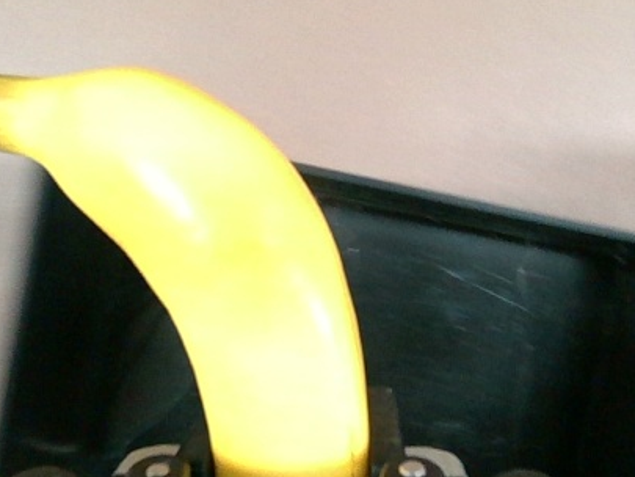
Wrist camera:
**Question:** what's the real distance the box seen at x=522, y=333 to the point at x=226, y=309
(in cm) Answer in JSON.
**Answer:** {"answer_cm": 28.6}

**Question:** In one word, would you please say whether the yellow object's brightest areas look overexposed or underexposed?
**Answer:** Overexposed

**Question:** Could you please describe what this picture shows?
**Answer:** A shiny yellow banana is seen close up at the gripper, in front of a dark, scratched tray or bin on a pale surface.

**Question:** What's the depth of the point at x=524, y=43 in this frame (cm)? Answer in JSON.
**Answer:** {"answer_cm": 35.2}

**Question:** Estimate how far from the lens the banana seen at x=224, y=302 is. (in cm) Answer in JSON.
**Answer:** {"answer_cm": 12.1}

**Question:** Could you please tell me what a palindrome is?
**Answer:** A palindrome is a word or phrase that reads the same forwards and backwards, such as "level".

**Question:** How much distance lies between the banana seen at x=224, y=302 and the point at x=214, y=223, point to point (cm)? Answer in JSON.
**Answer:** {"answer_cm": 1.6}

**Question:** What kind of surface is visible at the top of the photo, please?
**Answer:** A plain, pale pinkish-beige surface

